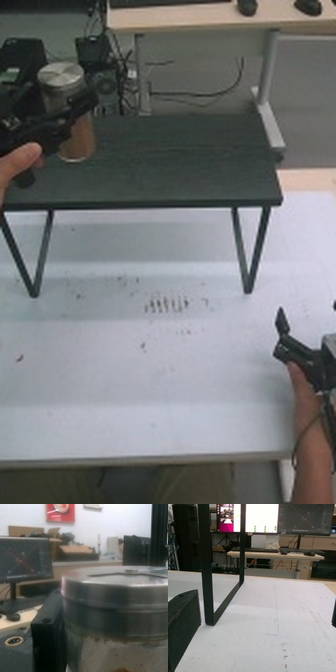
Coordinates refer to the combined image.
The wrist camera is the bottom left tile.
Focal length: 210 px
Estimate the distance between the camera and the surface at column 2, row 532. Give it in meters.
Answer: About 2.78 metres
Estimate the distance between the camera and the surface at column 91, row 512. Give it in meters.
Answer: About 3.45 metres
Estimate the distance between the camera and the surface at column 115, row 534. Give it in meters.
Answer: About 3.76 metres
